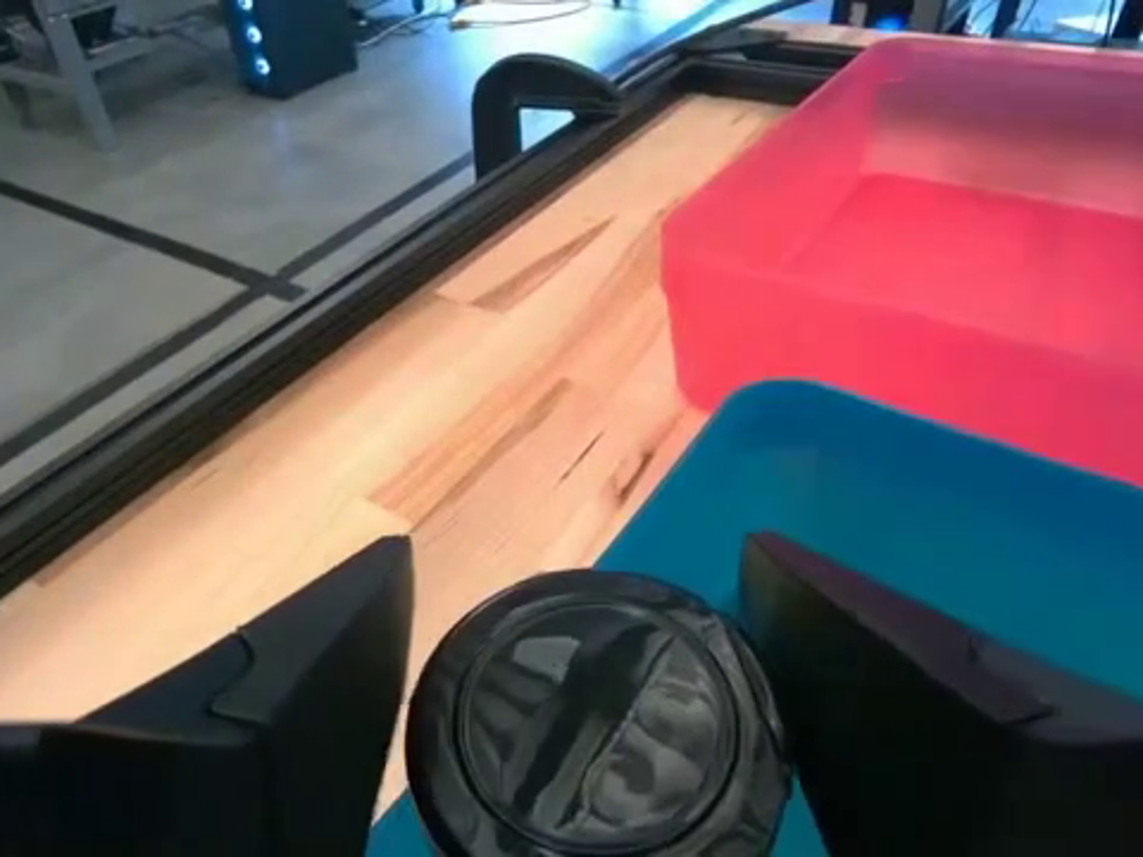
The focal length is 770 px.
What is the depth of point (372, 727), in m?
0.084
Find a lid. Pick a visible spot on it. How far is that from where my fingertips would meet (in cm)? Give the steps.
Where the fingertips would meet: pixel (590, 571), depth ≈ 11.0 cm
Lid: pixel (591, 724), depth ≈ 8.5 cm
Ahead = object depth - fingertip depth = 8.5 - 11.0 = -2.5 cm
Right of the fingertips ≈ -0.2 cm
Down from the fingertips ≈ 1.3 cm
Total distance = √(ahead² + right² + down²) = √((-2.5)² + (-0.2)² + 1.3²) = 2.8 cm
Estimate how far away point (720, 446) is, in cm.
19.3
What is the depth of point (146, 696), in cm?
6.2
